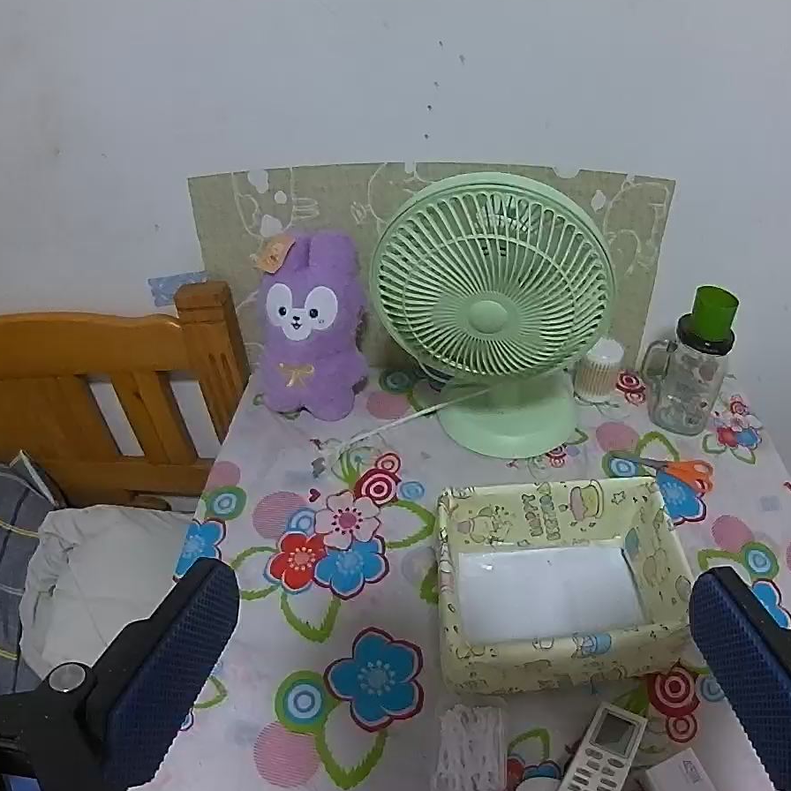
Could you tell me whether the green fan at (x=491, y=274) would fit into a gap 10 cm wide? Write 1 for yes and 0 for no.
0
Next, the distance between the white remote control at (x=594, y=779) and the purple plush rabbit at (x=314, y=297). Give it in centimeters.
55.8 cm
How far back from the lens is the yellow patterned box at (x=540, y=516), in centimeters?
48.0 cm
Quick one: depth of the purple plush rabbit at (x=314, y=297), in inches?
23.8 in
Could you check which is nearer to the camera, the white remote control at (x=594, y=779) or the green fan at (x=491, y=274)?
The white remote control
